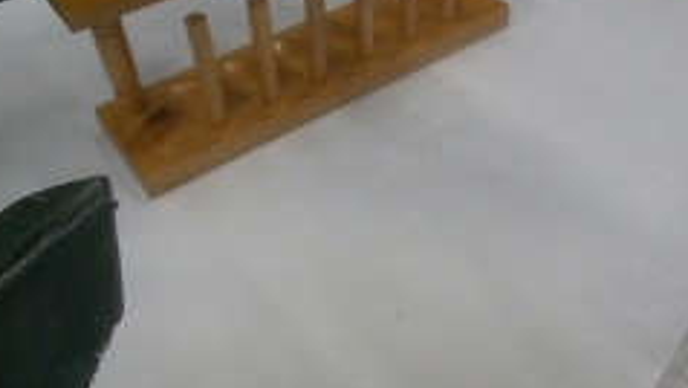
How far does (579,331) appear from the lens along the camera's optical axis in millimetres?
235

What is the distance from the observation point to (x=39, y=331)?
72mm

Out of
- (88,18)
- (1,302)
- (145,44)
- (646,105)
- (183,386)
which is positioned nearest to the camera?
(1,302)

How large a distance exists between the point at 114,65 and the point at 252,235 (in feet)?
0.353

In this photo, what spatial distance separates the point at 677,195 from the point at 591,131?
5.3 cm

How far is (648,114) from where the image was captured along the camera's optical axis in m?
0.320

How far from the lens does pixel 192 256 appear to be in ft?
0.898

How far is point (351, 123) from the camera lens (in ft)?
1.083

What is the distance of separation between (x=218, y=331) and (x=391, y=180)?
106 mm

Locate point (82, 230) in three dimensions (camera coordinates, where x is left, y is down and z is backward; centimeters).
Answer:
(3.3, 0.4, -8.0)

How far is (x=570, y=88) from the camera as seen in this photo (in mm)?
340

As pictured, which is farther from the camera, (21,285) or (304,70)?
(304,70)

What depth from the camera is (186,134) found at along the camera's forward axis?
310 millimetres

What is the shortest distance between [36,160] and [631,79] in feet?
1.055

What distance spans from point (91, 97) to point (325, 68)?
0.140 m

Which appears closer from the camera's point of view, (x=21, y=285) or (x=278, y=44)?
(x=21, y=285)

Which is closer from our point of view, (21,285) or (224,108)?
(21,285)

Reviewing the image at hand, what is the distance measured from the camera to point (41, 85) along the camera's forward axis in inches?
14.68

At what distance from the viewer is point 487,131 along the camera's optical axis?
318 mm

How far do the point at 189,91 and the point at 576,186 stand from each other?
0.203 metres

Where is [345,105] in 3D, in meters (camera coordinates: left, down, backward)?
(-0.001, -0.048, -0.341)

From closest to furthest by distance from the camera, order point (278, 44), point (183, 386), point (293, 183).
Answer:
1. point (183, 386)
2. point (293, 183)
3. point (278, 44)

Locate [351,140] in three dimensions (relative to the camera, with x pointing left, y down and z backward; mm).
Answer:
(-4, -28, -320)
